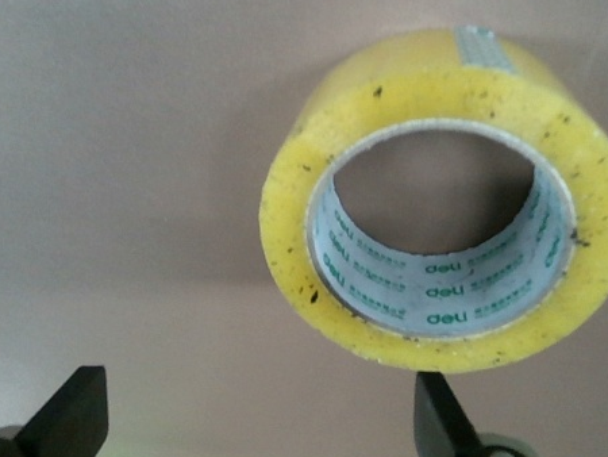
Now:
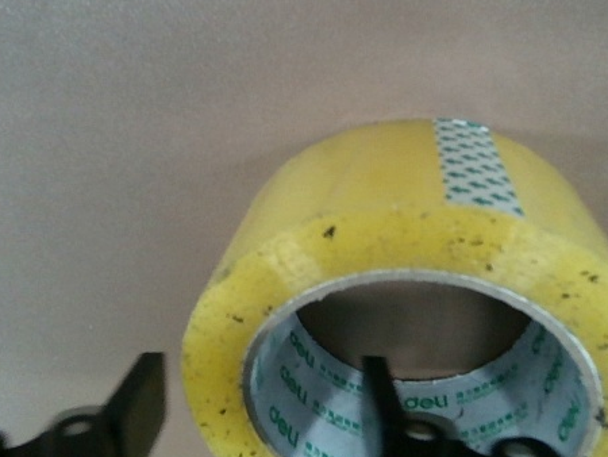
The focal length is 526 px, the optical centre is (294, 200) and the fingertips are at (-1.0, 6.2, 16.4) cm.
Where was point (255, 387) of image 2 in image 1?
[314, 232]
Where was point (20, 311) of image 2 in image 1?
[107, 209]
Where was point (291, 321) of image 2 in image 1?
[335, 199]
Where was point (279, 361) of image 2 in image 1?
[328, 225]
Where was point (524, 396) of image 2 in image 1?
[521, 250]
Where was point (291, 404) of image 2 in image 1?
[338, 258]
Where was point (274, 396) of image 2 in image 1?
[326, 248]
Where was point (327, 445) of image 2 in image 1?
[366, 290]
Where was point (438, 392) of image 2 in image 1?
[453, 261]
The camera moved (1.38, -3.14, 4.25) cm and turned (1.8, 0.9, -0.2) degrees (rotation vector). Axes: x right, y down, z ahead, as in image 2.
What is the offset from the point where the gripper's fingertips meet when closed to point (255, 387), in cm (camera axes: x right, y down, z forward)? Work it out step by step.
In image 1: (314, 232)
Lens distortion: small
Without the rotation = (314, 232) rotated by (-1.8, -0.9, 0.2) degrees = (306, 249)
Disparity in y = 249 − 387 = -138 px
Pixels from centre = 249 − 200 = 49 px
Depth = (focal length × move down − pixels from centre × move ahead) ÷ disparity = (526 × (-3.14) − 49 × 4.25) ÷ (-138) = (-1651.64 − 208.25) ÷ (-138) = -1859.89 ÷ (-138) = 13.5 cm
Right of the camera = (x − centre x) × depth ÷ focal length = (255 − 294) × 13.5 ÷ 526 = -1.0 cm
Down from the camera = (y − centre y) × depth ÷ focal length = (387 − 200) × 13.5 ÷ 526 = 4.8 cm
Offset = (right, down, depth) − fingertips = (-1.0, 4.8, 13.5) − (-1.0, 6.2, 16.4) = (0.0, -1.4, -2.9) cm
Between the fingers? maybe
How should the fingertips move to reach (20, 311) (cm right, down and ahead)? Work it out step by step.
In image 1: (107, 209)
Lens distortion: small
Without the rotation = (107, 209) rotated by (-1.8, -0.9, 0.2) degrees = (97, 225)
Disparity in y = 225 − 311 = -86 px
Pixels from centre = 225 − 200 = 25 px
Depth = (focal length × move down − pixels from centre × move ahead) ÷ disparity = (526 × (-3.14) − 25 × 4.25) ÷ (-86) = (-1651.64 − 106.25) ÷ (-86) = -1757.89 ÷ (-86) = 20.4 cm
Right of the camera = (x − centre x) × depth ÷ focal length = (20 − 294) × 20.4 ÷ 526 = -10.6 cm
Down from the camera = (y − centre y) × depth ÷ focal length = (311 − 200) × 20.4 ÷ 526 = 4.3 cm
Offset = (right, down, depth) − fingertips = (-10.6, 4.3, 20.4) − (-1.0, 6.2, 16.4) = (-9.6, -1.9, 4.0) cm
Between the fingers? no
